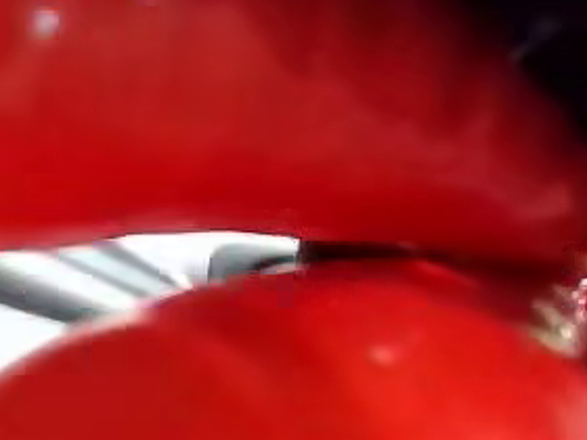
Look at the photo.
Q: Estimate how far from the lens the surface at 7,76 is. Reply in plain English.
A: That's 2.0 inches.
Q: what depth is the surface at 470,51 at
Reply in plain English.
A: Its depth is about 2.5 inches.
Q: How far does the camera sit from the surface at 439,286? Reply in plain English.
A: The camera is 3.3 inches from the surface at 439,286.
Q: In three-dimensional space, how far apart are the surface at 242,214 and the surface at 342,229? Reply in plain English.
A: Around 0.5 inches, point to point.
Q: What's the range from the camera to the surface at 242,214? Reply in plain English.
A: Roughly 2.6 inches.
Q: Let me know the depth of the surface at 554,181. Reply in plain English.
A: Roughly 2.8 inches from the viewpoint.
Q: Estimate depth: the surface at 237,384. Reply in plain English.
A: Around 2.8 inches.
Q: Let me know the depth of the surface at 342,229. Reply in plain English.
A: 2.8 inches, roughly.
